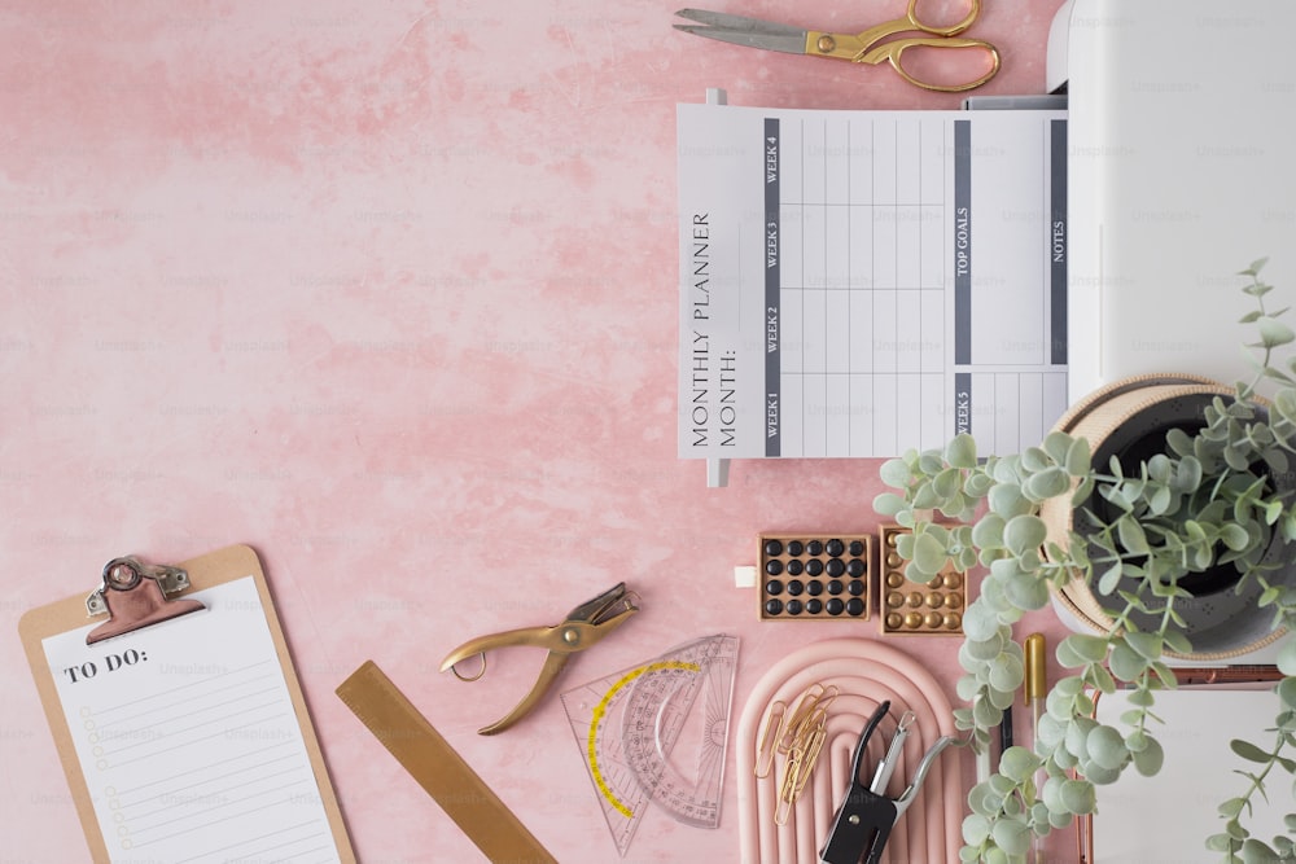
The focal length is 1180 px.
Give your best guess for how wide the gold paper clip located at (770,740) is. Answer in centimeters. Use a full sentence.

The gold paper clip located at (770,740) is approximately 1.0 cm in width.

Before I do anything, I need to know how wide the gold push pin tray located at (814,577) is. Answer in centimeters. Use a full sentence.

The real width of the gold push pin tray located at (814,577) is roughly 6.8 cm.

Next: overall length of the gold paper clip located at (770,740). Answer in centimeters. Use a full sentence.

A ruler laid along the gold paper clip located at (770,740) would read about 5.0 cm.

